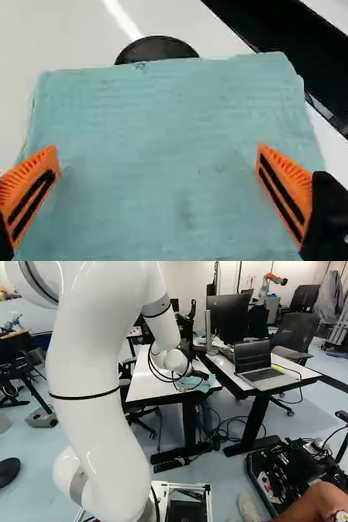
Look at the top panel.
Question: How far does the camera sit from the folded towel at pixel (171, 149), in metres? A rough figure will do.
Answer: Somewhere near 0.20 metres.

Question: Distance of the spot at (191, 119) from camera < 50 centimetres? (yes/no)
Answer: yes

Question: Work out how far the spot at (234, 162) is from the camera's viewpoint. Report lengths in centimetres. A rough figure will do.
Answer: It's about 20 centimetres away.

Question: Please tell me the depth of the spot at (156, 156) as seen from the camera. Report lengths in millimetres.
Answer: The depth is 195 millimetres.

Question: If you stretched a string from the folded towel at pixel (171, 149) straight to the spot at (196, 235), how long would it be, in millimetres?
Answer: ~60 millimetres

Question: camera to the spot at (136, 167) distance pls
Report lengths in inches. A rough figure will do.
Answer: The camera is 8 inches from the spot at (136, 167).

